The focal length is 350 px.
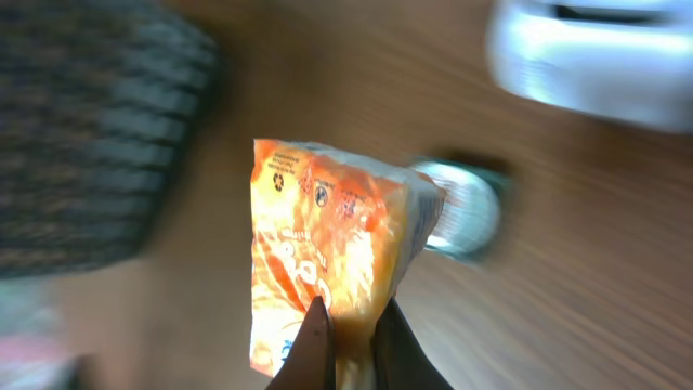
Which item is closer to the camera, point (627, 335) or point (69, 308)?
point (627, 335)

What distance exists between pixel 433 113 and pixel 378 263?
8.92 inches

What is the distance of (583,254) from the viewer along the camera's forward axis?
208 millimetres

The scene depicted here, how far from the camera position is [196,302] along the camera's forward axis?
0.410m

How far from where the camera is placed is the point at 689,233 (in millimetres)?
184

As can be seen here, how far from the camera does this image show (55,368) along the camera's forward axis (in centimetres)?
60.3

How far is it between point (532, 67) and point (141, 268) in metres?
0.523

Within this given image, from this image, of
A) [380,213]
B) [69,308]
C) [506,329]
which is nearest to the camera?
[380,213]

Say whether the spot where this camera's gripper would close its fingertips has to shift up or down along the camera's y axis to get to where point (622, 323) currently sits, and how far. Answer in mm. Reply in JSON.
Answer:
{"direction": "down", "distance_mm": 37}

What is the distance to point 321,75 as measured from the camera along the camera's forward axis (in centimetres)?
35.9

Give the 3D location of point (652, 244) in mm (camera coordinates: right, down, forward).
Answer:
(170, 28, 191)

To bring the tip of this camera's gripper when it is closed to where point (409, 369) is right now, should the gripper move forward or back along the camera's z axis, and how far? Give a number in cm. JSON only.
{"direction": "back", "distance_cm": 3.7}

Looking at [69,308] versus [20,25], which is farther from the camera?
[69,308]

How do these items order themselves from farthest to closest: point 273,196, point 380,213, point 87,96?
point 87,96 → point 273,196 → point 380,213

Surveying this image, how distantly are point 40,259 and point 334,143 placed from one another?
0.367 metres

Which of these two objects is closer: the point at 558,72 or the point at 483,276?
the point at 558,72

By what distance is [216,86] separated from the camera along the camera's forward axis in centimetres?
45.8

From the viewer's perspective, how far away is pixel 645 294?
0.189 m

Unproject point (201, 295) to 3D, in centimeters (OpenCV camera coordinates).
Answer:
(-16.5, 11.8, 40.7)

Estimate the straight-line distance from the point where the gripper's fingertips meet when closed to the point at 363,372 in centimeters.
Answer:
1.6

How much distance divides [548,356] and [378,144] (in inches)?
7.62

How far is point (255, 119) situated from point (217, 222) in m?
0.128

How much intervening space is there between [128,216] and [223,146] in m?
0.158

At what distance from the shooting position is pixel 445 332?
0.245 metres

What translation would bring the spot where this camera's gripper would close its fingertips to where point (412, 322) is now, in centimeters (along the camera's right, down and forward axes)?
(5.1, 6.1, 16.6)

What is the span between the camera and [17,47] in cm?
30.0

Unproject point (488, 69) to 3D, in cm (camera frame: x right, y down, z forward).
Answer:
(10.8, -9.2, 26.0)
